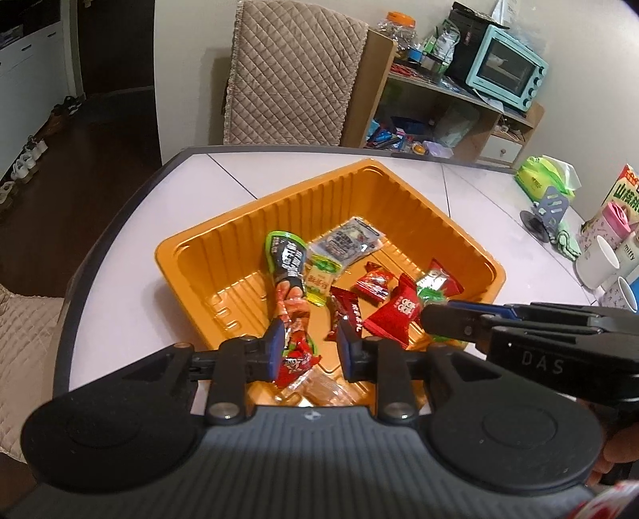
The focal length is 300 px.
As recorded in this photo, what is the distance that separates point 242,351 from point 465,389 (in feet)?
0.221

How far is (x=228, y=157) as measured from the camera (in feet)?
1.346

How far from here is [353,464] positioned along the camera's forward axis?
44 millimetres

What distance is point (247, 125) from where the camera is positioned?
0.957m

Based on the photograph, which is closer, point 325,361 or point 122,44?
point 325,361

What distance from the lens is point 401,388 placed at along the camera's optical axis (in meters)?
0.069

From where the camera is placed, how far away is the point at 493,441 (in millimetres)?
43

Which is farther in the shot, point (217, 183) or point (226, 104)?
point (226, 104)

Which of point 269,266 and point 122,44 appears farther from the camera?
point 122,44

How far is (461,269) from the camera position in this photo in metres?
0.304

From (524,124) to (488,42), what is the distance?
51.0cm

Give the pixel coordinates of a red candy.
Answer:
(296,355)

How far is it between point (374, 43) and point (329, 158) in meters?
0.632

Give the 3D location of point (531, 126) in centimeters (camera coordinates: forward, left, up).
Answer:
(103.9, -104.9, 60.1)

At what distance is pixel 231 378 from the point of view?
0.243 feet

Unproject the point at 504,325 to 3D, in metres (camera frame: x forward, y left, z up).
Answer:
(0.121, -0.094, -0.036)

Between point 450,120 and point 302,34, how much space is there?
790mm

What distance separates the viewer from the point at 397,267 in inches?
13.16
